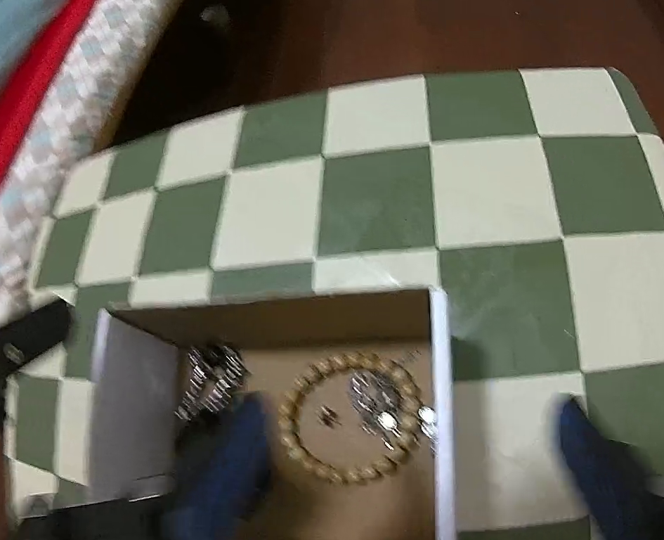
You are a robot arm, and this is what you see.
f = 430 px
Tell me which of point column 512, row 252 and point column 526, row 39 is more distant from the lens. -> Point column 526, row 39
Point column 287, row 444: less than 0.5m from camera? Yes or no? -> Yes
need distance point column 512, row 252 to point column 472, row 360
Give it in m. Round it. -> Around 0.07m
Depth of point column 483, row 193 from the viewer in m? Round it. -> Around 0.25m
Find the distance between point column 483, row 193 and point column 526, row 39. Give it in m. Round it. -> Around 0.88m
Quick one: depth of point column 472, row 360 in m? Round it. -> Around 0.21m
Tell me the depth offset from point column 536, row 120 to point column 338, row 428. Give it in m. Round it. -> Around -0.04m
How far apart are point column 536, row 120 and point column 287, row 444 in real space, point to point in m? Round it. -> Around 0.26m
